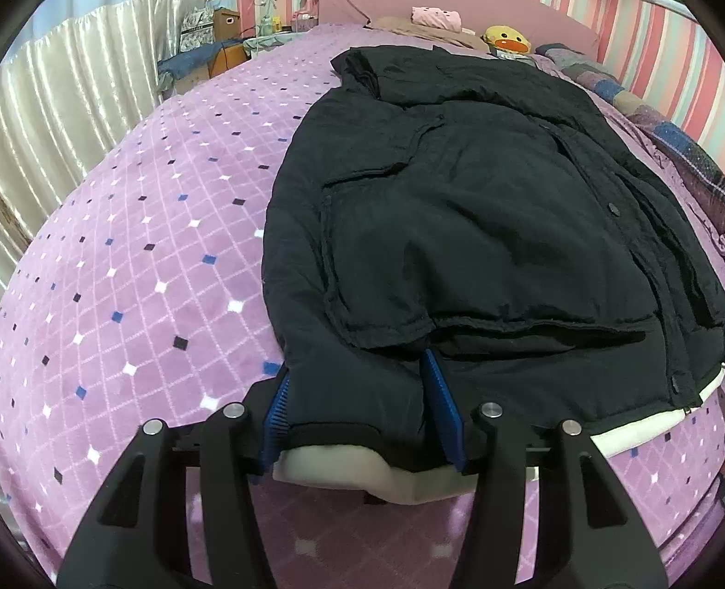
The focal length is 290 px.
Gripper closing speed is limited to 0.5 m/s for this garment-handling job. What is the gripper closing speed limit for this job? 0.5 m/s
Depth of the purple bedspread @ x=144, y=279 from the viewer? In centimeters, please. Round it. 14 centimeters
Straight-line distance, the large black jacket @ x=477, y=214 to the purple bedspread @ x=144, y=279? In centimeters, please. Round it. 18 centimeters
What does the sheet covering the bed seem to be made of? Woven fabric
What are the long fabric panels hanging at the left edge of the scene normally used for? Covering a window
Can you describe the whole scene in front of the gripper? A large black garment with a pale lining is spread out on a bed covered in a purple sheet with a diamond pattern. Two dark gripper fingers with blue pads are at its near edge. Curtains hang on both sides, and a yellow plush toy and other items are at the far end.
